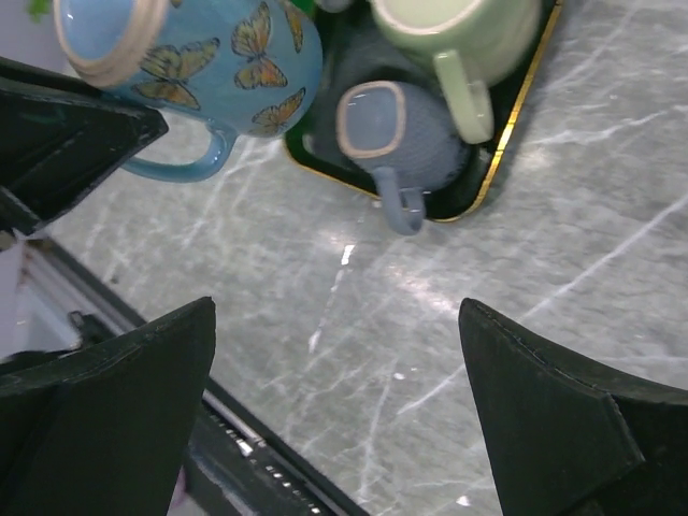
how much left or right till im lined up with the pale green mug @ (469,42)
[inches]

right 2.6 in

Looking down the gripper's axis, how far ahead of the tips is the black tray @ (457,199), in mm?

147 mm

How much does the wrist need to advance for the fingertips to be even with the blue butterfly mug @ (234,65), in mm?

124 mm

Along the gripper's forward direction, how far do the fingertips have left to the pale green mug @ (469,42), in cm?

14.9 cm

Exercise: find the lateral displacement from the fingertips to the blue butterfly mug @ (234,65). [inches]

left 2.1 in

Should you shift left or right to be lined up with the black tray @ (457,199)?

right

